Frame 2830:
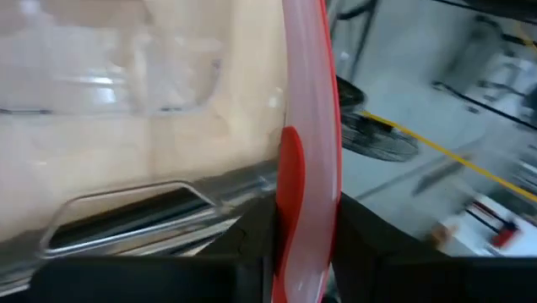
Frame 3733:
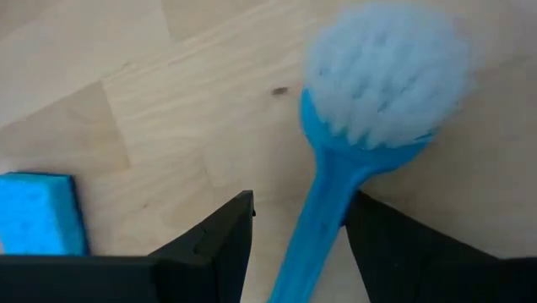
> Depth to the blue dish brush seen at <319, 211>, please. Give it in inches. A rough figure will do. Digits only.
4
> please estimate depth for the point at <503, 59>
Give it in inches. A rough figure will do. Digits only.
3
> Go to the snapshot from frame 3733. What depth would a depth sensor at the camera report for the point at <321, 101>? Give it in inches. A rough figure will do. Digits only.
3
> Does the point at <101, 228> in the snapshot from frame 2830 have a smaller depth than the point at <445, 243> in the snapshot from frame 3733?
no
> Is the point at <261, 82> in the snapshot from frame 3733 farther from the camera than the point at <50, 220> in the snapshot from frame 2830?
no
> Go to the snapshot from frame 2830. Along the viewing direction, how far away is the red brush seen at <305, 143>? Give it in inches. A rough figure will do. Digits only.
3
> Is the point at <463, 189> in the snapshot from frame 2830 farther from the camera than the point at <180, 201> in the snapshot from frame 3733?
yes
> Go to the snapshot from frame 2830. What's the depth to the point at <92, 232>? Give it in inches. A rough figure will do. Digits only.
9
